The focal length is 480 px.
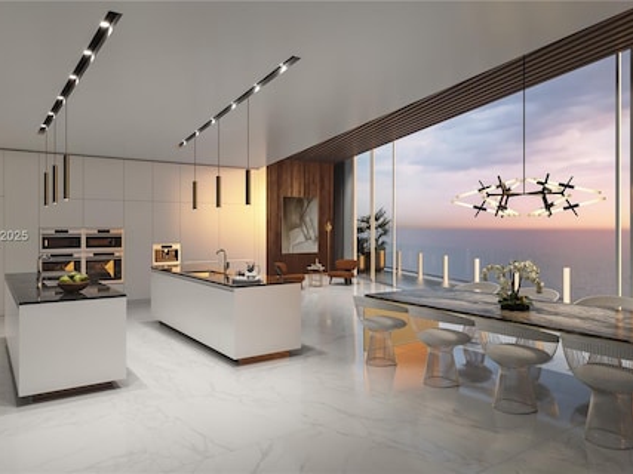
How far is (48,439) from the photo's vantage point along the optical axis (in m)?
3.31

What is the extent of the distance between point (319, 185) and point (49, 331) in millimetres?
9435

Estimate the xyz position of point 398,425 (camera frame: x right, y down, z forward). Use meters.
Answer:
(0.59, 1.37, 3.50)

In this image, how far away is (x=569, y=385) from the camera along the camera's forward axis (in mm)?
4418

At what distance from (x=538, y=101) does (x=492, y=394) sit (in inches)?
190

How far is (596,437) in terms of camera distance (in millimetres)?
3236

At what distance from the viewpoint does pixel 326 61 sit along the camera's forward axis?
4.19 meters

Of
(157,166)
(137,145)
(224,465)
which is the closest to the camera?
(224,465)

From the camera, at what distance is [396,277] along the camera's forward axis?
11.7 meters

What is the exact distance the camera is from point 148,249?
9349 mm

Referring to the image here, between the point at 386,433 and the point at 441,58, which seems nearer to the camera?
the point at 386,433

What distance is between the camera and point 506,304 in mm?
4370

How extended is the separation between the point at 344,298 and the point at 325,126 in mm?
4272

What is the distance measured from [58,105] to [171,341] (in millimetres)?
3144

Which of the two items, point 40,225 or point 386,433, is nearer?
point 386,433

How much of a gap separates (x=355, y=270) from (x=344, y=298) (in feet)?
7.83

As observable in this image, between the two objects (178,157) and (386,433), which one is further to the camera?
(178,157)

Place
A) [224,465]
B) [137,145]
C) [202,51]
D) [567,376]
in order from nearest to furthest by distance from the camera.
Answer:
[224,465]
[202,51]
[567,376]
[137,145]

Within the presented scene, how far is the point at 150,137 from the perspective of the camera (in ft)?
23.7

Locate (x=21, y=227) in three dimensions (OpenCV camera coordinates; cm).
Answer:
(-498, -16, 807)

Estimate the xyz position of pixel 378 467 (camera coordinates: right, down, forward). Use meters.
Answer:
(0.37, 1.39, 2.90)

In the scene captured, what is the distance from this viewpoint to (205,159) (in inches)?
371

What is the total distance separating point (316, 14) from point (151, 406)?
326 centimetres
